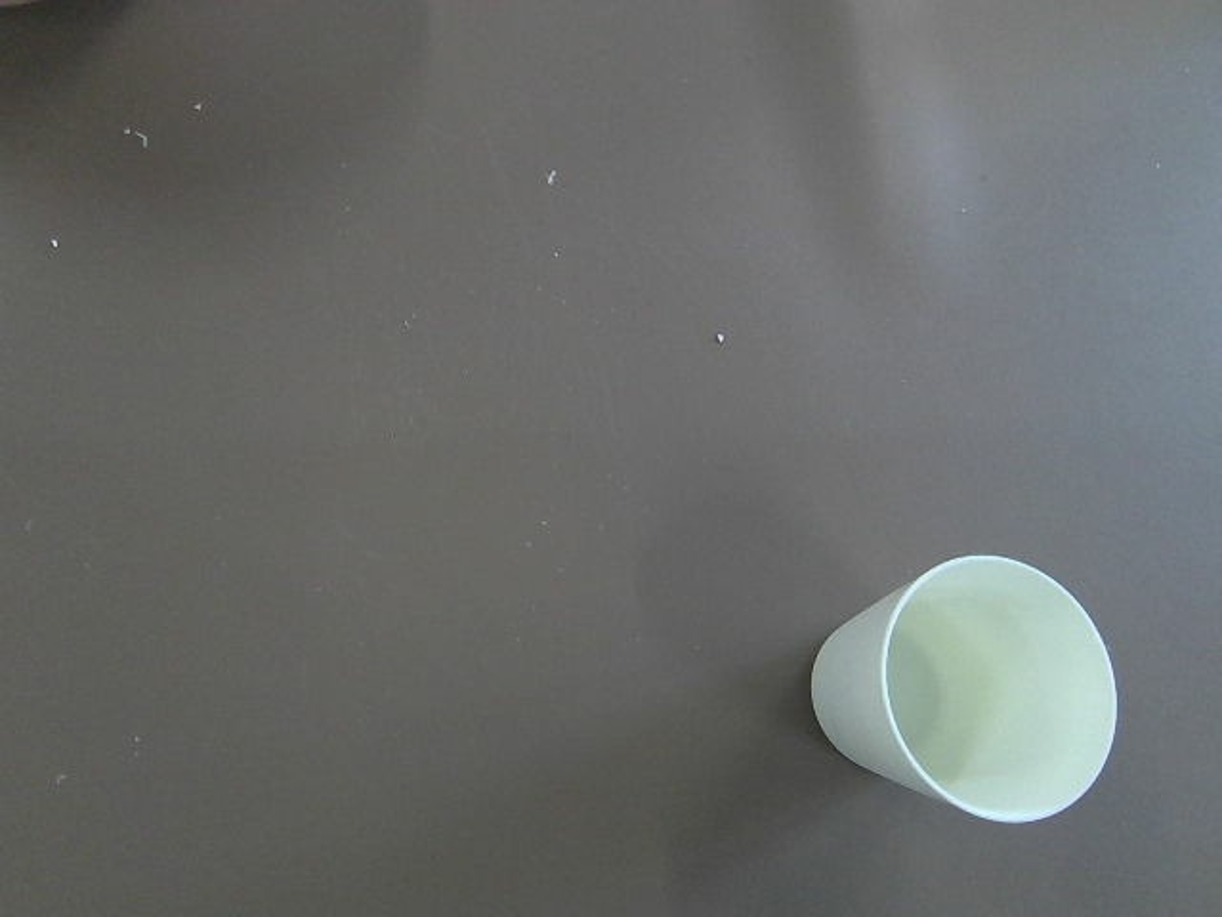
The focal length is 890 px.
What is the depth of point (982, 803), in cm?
27.2
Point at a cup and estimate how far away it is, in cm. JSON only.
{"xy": [969, 686], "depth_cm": 33.2}
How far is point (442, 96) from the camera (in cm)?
38.4
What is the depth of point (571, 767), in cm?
31.6
